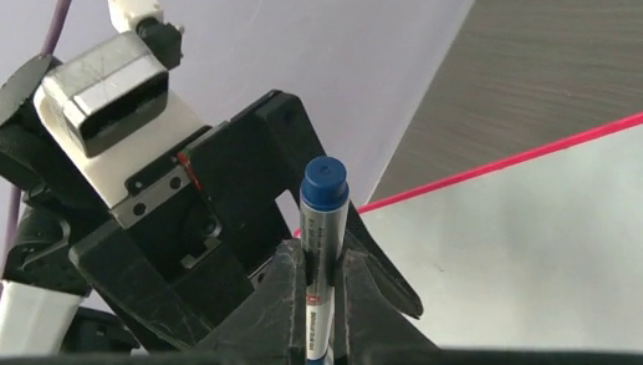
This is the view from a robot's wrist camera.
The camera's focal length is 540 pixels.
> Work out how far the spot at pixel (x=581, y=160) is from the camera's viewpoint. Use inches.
About 12.7 inches.
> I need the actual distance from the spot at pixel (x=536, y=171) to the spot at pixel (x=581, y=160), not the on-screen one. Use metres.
About 0.030 metres.
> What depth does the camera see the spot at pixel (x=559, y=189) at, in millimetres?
About 341 millimetres.
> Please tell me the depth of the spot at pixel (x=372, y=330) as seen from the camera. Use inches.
About 3.3 inches.
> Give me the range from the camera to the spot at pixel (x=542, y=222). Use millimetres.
About 359 millimetres.
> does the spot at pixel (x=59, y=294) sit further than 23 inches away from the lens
No.
